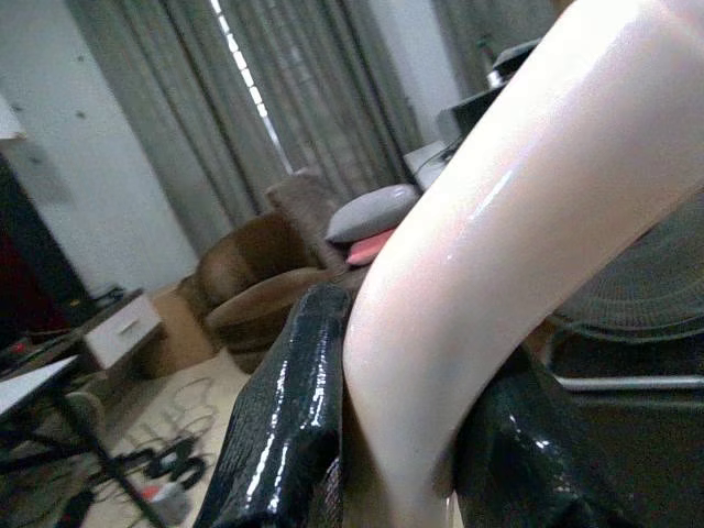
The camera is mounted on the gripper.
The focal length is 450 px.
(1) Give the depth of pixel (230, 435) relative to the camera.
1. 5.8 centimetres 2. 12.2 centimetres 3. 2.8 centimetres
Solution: 1
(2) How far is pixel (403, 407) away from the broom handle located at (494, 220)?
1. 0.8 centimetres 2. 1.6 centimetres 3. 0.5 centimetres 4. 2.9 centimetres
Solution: 4
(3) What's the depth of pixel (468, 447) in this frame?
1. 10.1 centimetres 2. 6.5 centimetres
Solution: 2
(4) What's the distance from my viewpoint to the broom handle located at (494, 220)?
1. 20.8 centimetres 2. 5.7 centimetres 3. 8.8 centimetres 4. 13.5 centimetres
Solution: 2
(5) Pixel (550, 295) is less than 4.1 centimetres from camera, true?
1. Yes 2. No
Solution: 2
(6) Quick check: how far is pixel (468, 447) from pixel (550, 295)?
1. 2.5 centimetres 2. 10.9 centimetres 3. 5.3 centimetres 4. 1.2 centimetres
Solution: 1
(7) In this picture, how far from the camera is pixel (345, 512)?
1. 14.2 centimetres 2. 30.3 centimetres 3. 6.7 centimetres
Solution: 3
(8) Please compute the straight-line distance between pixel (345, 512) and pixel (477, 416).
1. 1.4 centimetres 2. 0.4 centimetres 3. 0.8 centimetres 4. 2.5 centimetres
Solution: 4
